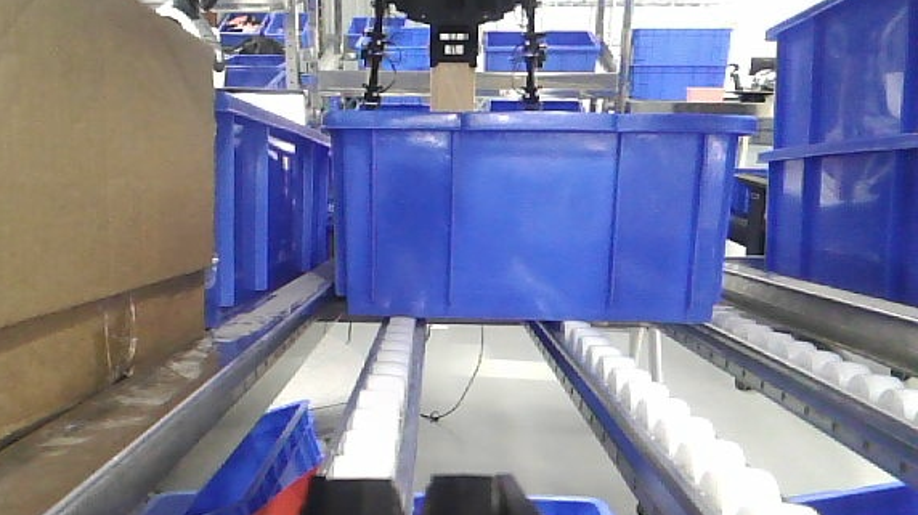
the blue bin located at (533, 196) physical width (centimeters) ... 17.6
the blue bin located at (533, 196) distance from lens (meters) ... 0.655
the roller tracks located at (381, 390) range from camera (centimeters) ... 42.2
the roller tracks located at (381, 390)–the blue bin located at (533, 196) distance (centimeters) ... 29.6
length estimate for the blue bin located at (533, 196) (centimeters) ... 32.8
